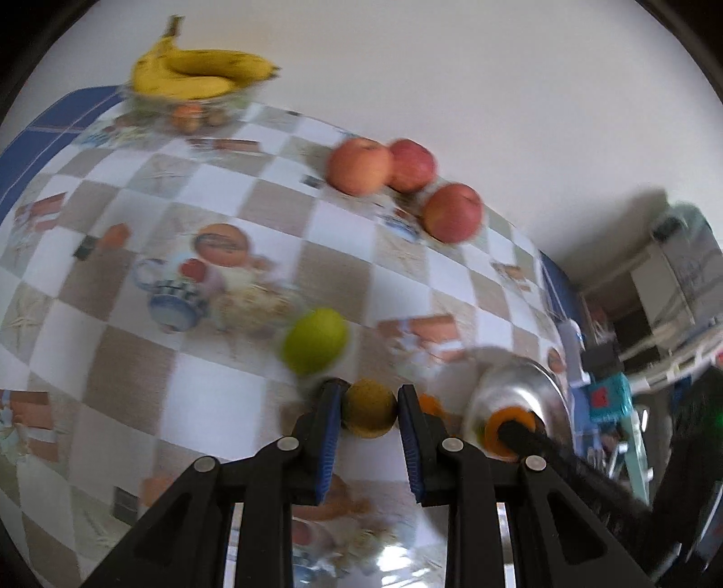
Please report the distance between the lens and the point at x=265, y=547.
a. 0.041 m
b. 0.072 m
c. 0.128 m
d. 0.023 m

a

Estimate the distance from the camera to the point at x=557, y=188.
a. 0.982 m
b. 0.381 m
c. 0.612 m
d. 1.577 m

b

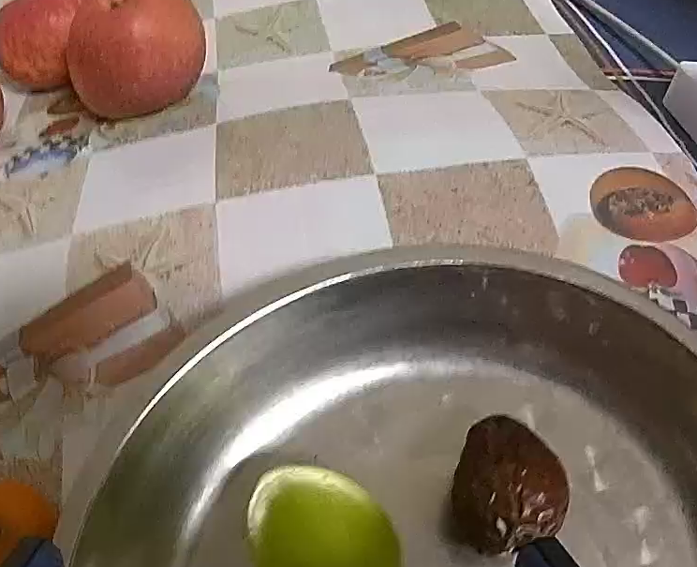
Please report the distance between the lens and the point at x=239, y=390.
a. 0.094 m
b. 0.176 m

b

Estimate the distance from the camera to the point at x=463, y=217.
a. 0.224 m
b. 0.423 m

a

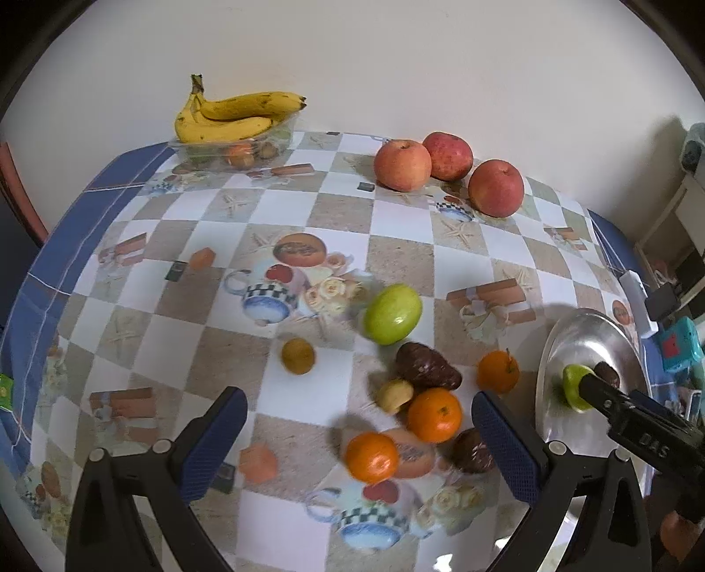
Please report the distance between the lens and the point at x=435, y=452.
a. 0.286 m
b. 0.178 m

b

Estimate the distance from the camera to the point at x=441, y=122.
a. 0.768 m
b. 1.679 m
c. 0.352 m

c

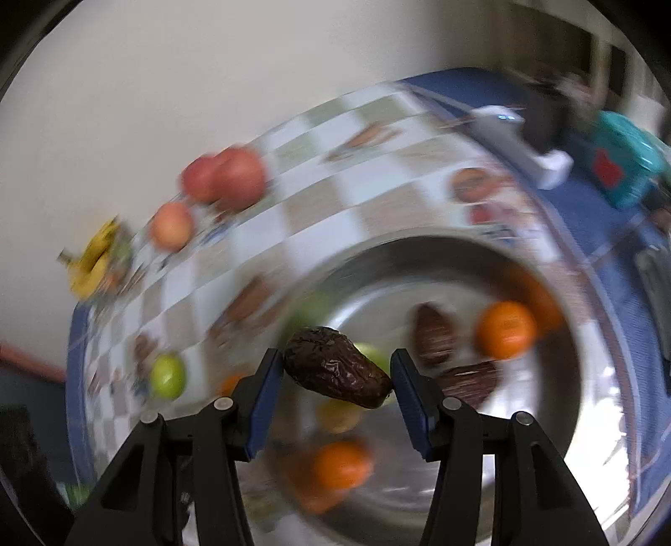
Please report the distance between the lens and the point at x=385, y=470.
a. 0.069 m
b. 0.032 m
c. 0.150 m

c

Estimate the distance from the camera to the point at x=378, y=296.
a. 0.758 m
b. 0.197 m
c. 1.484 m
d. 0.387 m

b

